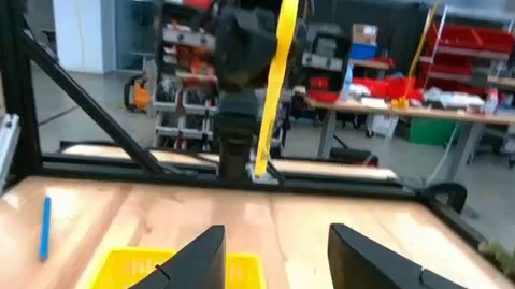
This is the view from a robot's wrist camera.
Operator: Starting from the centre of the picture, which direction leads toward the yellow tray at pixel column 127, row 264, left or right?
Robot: left
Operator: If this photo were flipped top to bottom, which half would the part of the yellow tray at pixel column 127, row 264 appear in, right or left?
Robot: left
